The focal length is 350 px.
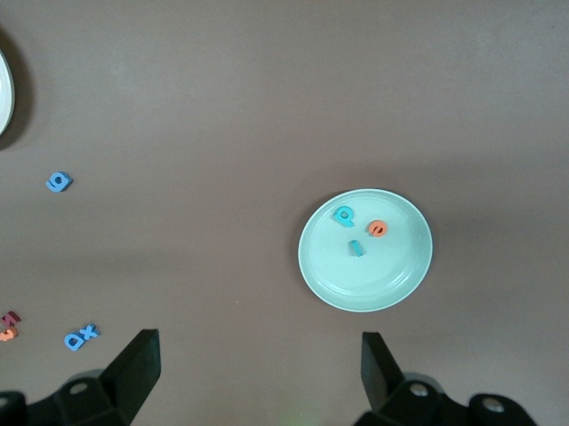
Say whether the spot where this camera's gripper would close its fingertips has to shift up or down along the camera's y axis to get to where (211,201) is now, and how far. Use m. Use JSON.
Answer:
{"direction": "up", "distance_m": 0.079}

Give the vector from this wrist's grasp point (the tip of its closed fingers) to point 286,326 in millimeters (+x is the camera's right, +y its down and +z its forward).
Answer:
(11, 129, 414)

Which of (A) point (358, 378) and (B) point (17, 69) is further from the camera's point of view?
(A) point (358, 378)

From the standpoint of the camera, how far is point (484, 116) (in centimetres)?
47.3

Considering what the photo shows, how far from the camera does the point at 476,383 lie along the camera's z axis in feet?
1.978

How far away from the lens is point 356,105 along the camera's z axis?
18.61 inches

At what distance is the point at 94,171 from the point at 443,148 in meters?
0.510

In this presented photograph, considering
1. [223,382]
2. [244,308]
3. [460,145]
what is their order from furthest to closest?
[223,382] > [244,308] > [460,145]

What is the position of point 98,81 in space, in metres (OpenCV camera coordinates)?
(-0.261, -0.185, 0.471)

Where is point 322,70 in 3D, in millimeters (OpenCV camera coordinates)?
(48, -194, 461)

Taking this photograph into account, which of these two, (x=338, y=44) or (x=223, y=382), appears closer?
(x=338, y=44)

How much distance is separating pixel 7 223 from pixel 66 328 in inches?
7.92

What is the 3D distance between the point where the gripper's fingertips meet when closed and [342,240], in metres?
0.375

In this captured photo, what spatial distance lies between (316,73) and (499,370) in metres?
0.584

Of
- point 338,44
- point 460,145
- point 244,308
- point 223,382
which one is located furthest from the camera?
point 223,382

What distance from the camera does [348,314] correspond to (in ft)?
1.866

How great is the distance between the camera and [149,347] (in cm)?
13.9

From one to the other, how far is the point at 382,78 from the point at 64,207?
1.662ft

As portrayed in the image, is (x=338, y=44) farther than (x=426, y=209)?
No

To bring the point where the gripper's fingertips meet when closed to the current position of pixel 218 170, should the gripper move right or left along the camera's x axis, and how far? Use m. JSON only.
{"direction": "left", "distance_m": 0.089}

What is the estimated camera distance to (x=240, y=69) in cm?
46.3

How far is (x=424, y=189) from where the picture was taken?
505mm

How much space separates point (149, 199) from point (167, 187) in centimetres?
3.4

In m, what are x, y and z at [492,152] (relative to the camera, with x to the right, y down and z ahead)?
(0.293, -0.089, 0.487)

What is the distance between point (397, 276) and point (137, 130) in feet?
1.467

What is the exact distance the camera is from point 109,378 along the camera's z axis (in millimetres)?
112

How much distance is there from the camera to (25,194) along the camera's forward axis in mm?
521
